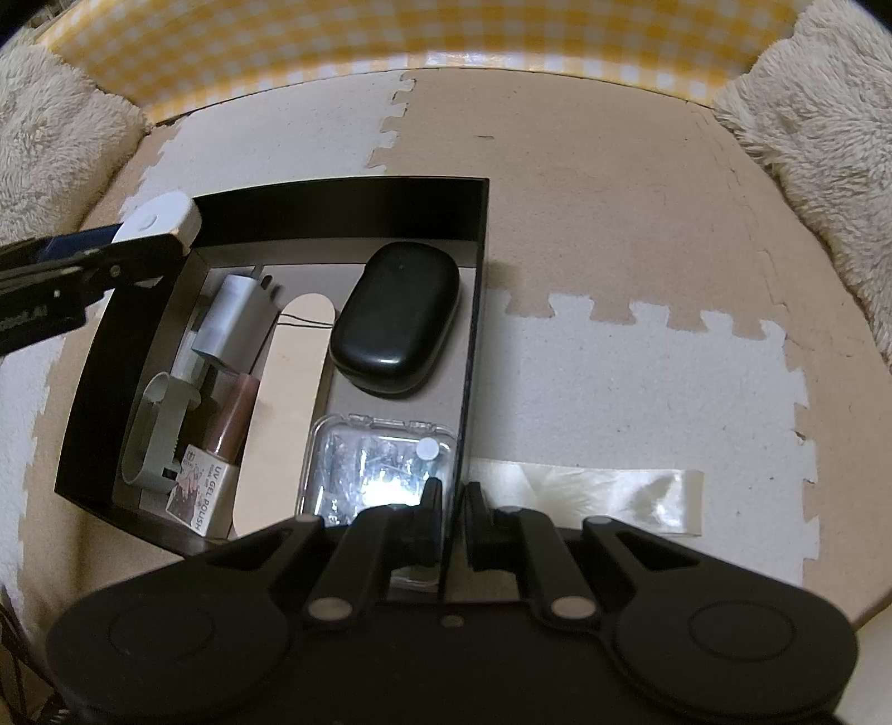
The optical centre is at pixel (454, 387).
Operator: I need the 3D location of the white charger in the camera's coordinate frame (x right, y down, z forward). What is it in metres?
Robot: (-0.114, -0.032, 0.187)
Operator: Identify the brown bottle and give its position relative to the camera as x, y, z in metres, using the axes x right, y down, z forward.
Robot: (-0.114, 0.013, 0.189)
